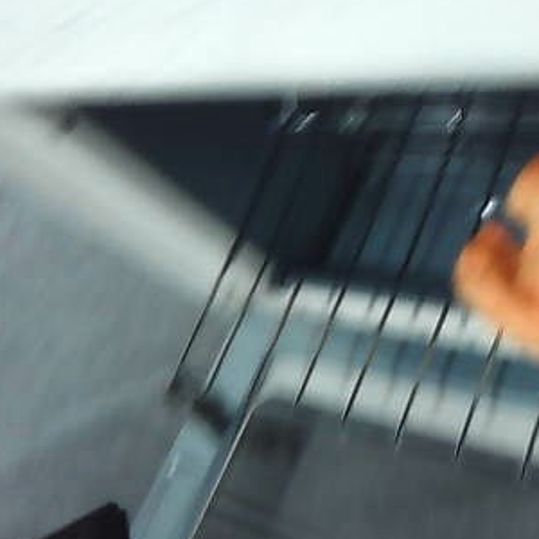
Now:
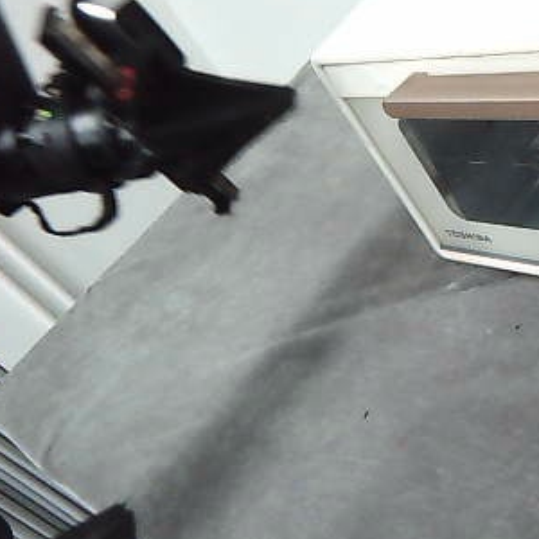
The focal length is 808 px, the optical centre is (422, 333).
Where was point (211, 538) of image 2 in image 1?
out of view
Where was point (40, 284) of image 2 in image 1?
out of view
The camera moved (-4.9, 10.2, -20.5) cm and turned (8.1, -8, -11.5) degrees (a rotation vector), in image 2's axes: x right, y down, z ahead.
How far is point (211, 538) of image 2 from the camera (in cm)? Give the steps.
Same point in image 1: out of view, so can't triangulate
Depth ~ 56.2 cm
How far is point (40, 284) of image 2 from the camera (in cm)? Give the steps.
Same point in image 1: out of view, so can't triangulate
Depth ~ 141.5 cm
